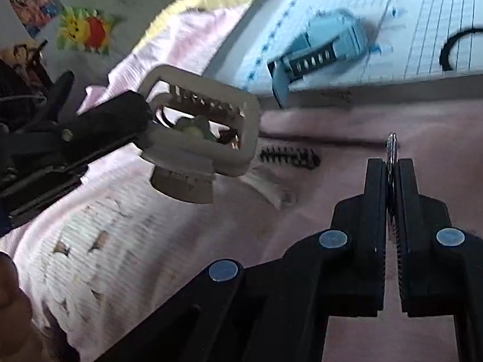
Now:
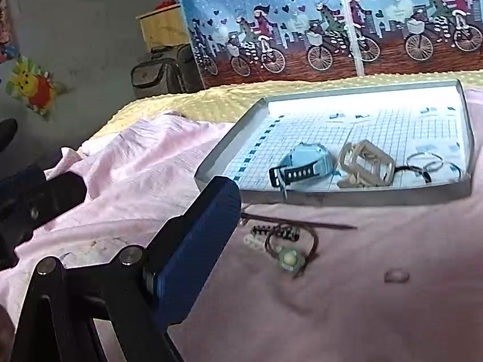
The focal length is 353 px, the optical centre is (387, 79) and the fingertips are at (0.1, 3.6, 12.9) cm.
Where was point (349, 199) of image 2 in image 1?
[392, 93]
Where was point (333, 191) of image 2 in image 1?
[363, 84]
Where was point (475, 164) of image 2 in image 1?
out of view
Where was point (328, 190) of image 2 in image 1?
[357, 82]
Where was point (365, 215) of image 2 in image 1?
[418, 118]
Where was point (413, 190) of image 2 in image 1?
out of view
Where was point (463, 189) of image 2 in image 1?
out of view
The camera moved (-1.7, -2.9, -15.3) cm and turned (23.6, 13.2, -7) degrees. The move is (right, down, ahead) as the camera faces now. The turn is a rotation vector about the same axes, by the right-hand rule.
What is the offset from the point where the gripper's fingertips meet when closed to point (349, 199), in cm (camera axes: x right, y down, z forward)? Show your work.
In image 1: (392, 93)
Lens distortion: small
With the camera's turn undone = (392, 93) rotated by (-23.6, -13.2, 7) degrees = (292, 248)
Parallax in x = 292 - 349 = -57 px
Pixels from centre = 292 - 387 = -95 px
Depth = (focal length × move right - pixels from centre × move ahead) / parallax = (353 × (-1.7) - (-95) × (-15.3)) / (-57) = (-600.1 - 1453.5) / (-57) = -2053.6 / (-57) = 36.0 cm
Right of the camera ≈ -4.0 cm
Down from the camera ≈ 12.7 cm
Offset = (right, down, depth) - fingertips = (-4.0, 12.7, 36.0) - (0.1, 3.6, 12.9) = (-4.1, 9.1, 23.1) cm
If I closed now, would that point be between the fingertips? no
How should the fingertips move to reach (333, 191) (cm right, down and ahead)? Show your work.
In image 1: (363, 84)
Lens distortion: small
With the camera's turn undone = (363, 84) rotated by (-23.6, -13.2, 7) degrees = (260, 234)
Parallax in x = 260 - 333 = -73 px
Pixels from centre = 260 - 387 = -127 px
Depth = (focal length × move right - pixels from centre × move ahead) / parallax = (353 × (-1.7) - (-127) × (-15.3)) / (-73) = (-600.1 - 1943.1) / (-73) = -2543.2 / (-73) = 34.8 cm
Right of the camera ≈ -5.6 cm
Down from the camera ≈ 11.5 cm
Offset = (right, down, depth) - fingertips = (-5.6, 11.5, 34.8) - (0.1, 3.6, 12.9) = (-5.7, 7.9, 21.9) cm
If I closed now, would that point be between the fingertips? no
